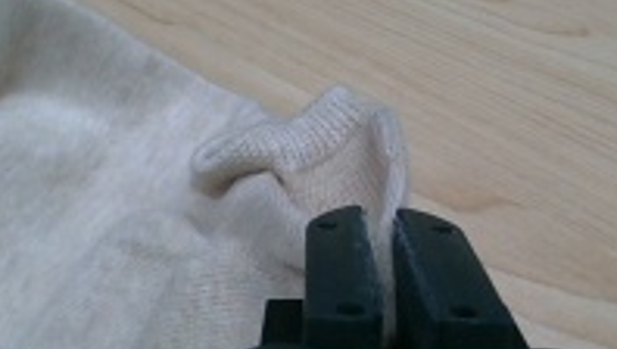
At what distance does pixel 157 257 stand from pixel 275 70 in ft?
0.388

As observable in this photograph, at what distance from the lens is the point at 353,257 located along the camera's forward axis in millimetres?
85

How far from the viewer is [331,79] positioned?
228mm

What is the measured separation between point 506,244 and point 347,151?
0.084 metres

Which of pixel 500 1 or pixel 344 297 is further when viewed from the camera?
pixel 500 1

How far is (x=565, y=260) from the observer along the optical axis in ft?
0.584

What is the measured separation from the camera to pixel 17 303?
0.139m

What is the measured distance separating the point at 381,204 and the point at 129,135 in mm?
77

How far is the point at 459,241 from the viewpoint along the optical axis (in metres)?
0.090

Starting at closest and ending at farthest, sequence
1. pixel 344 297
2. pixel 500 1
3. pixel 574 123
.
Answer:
pixel 344 297 → pixel 574 123 → pixel 500 1

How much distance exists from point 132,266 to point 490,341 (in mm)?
77

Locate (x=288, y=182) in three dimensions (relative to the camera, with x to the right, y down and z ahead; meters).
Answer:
(-0.003, 0.002, 0.115)

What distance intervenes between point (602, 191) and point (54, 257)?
15.0cm

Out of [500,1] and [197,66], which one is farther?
[500,1]

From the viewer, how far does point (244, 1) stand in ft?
0.846

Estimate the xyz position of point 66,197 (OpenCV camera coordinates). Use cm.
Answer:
(-5.3, 0.5, 15.2)

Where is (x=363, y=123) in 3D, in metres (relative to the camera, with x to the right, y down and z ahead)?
(0.009, -0.009, 0.117)

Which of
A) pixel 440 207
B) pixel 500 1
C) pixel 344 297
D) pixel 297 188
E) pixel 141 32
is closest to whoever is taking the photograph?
pixel 344 297

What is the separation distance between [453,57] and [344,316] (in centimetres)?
18.1

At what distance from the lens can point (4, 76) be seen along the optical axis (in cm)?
16.7

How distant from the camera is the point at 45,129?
6.43 inches

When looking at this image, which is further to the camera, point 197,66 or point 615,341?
point 197,66

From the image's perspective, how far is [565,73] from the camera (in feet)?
0.770
